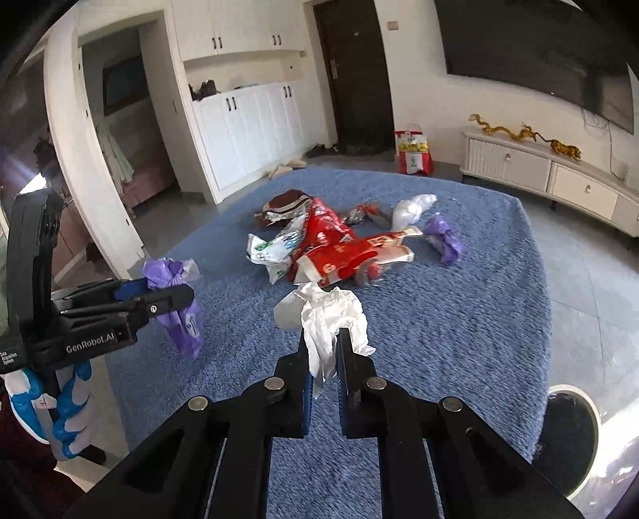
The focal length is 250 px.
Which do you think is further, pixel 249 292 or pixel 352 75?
pixel 352 75

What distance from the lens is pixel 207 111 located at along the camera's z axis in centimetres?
151.5

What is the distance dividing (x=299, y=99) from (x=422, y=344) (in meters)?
2.839

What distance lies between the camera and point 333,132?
2.603 m

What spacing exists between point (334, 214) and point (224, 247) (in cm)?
20.6

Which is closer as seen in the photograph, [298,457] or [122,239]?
[298,457]

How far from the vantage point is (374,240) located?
0.796 ft

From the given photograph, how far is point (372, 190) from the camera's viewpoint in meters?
0.447

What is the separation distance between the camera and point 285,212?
1.339 ft

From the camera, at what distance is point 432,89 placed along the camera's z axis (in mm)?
1305

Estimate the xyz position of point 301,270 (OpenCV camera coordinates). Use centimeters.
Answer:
(-2.5, -0.2, 25.8)

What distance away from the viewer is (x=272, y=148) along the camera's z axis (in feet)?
7.278

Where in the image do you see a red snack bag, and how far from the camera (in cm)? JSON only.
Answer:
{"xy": [340, 260], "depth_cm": 24.1}

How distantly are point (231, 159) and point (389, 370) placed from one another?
220.5 cm

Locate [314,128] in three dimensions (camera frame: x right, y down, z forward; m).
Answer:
(-0.116, -1.669, 2.525)

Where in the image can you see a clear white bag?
[411, 206]

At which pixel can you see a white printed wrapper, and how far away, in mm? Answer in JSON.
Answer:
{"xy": [276, 248], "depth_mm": 279}

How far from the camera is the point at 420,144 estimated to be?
148.4cm

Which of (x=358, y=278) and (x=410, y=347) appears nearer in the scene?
(x=410, y=347)

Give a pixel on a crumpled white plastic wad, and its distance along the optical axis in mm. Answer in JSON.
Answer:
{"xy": [326, 319], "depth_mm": 119}

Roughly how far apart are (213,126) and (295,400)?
218.5 centimetres
